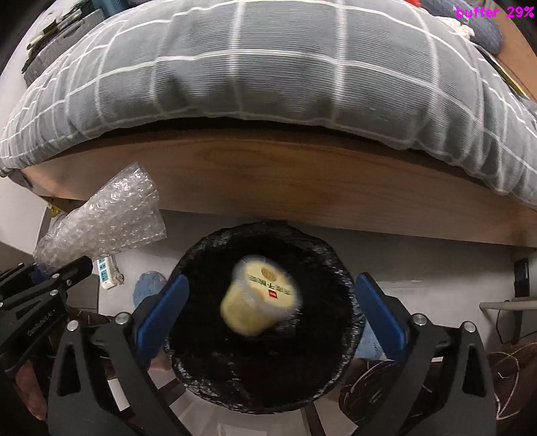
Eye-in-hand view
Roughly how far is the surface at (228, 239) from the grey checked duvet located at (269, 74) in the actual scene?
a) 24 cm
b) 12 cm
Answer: a
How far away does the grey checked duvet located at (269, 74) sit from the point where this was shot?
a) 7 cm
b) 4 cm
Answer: a
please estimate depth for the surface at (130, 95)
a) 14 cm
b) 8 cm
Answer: b
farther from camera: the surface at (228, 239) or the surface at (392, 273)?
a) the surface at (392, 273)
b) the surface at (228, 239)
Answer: a
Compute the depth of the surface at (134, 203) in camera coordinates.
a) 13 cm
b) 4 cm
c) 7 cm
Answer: a
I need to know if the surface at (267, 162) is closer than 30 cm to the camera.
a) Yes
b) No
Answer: a
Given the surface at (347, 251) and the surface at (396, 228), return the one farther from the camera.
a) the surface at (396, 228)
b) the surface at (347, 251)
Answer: b
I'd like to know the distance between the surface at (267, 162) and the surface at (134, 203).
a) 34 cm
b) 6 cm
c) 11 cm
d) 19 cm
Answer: c
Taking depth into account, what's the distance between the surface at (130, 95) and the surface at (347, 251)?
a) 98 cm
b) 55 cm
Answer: b
